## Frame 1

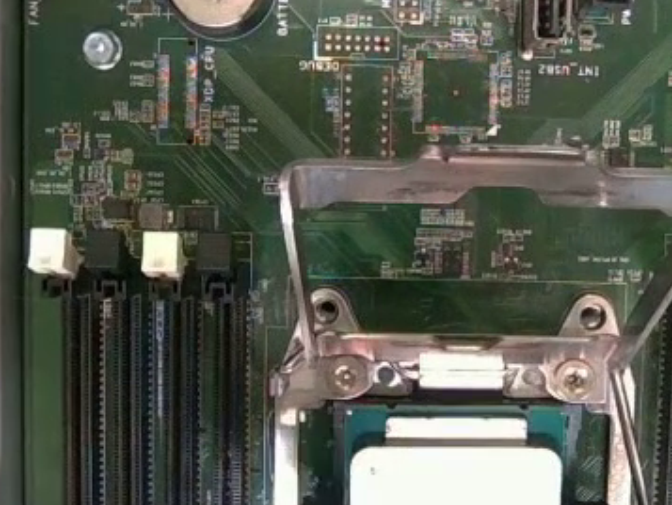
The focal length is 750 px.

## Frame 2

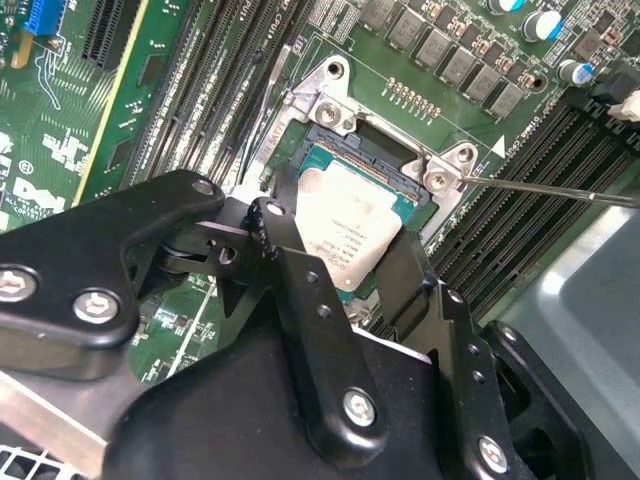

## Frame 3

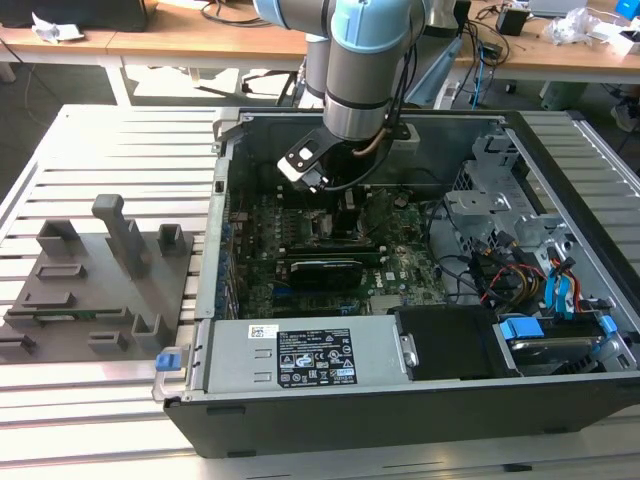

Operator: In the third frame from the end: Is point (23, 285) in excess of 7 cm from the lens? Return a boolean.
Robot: true
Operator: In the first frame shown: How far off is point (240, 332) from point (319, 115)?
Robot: 4.8 cm
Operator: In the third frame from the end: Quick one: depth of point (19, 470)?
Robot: 16.5 cm
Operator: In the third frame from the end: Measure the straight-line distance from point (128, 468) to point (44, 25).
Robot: 9.3 cm
